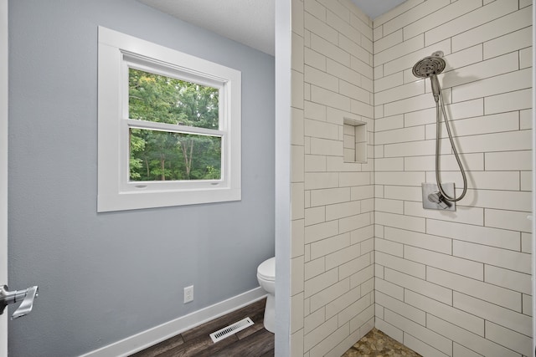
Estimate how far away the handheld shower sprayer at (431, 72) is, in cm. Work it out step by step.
Opposite edges: (436, 51), (436, 102)
Physical size: about 24.7 cm
Size in pixels = 102 - 51 = 51 px
Focal length: about 220 px
Depth = focal length * physical size / size in pixels = 220 * 24.7 / 51 = 106.5 cm
